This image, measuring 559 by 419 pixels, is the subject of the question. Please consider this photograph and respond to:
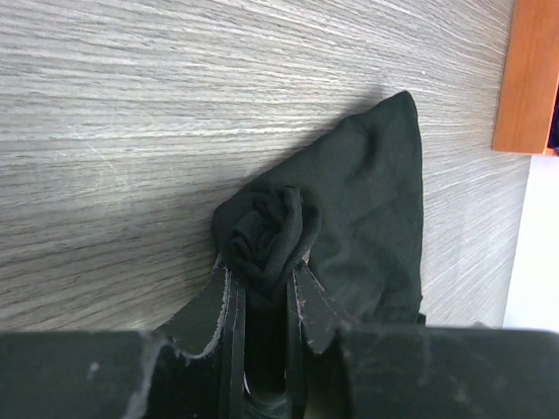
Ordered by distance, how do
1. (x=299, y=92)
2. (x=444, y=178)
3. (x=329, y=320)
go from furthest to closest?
(x=444, y=178)
(x=299, y=92)
(x=329, y=320)

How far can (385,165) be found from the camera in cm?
22.6

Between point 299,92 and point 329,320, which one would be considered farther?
point 299,92

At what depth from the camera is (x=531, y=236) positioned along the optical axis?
2.077 ft

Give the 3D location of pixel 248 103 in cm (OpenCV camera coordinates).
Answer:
(-1.2, -4.2, 15.7)

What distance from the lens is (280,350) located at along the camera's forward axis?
0.408ft

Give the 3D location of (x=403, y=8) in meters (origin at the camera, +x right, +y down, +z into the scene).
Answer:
(0.074, -0.120, 0.238)

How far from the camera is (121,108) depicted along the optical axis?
11.9 cm

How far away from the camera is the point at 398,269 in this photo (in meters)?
0.255

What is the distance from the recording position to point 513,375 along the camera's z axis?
0.032m

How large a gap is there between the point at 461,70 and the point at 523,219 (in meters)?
0.419

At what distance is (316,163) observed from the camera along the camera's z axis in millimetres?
186

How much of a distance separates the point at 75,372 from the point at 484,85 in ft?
1.380

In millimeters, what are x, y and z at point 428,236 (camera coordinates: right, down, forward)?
(123, 22, 327)

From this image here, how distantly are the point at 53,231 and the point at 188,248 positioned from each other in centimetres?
4.8

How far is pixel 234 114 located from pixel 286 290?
7.4cm

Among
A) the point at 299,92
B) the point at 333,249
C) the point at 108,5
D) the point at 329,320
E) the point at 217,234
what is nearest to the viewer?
the point at 329,320

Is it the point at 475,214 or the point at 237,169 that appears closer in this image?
the point at 237,169

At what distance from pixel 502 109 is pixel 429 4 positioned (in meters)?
0.203

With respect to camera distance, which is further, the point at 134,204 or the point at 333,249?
the point at 333,249

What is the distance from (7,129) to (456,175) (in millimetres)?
341

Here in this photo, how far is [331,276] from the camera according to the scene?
0.206 m

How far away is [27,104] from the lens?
0.101 m
